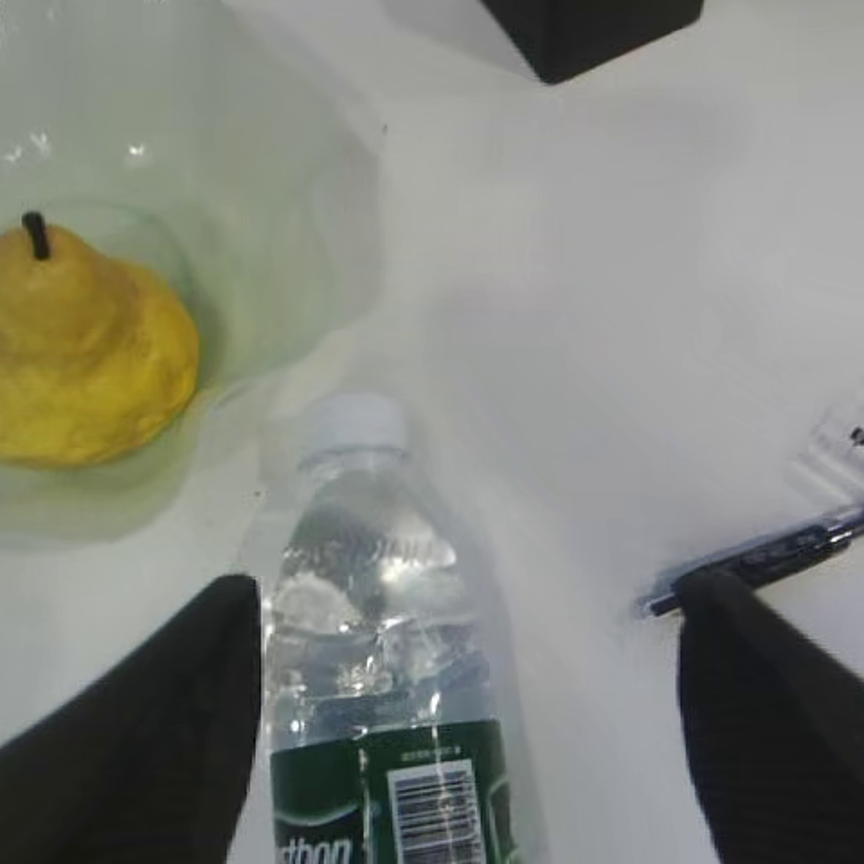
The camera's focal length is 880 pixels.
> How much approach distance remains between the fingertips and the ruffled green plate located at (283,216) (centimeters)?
19.8 centimeters.
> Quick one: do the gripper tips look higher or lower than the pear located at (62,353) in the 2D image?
Lower.
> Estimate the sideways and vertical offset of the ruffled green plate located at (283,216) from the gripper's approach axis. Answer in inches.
Left by 2.4 inches; up by 1.0 inches.
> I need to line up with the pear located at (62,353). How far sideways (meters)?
Left by 0.106 meters.
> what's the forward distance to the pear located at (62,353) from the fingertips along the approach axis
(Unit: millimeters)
122 millimeters.
